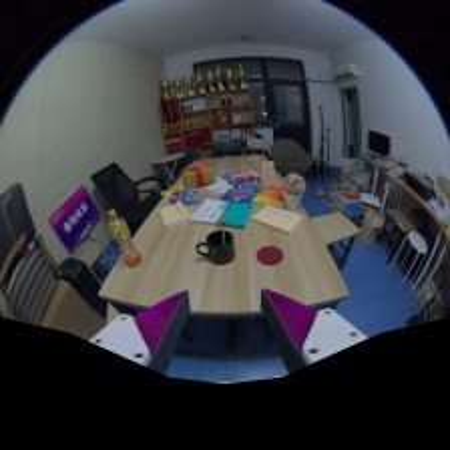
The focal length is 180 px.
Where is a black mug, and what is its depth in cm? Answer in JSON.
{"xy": [221, 248], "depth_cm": 53.7}
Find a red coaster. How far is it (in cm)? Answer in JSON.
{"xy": [268, 256], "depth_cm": 58.1}
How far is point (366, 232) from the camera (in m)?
1.41
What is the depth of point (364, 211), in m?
1.56
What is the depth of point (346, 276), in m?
1.23
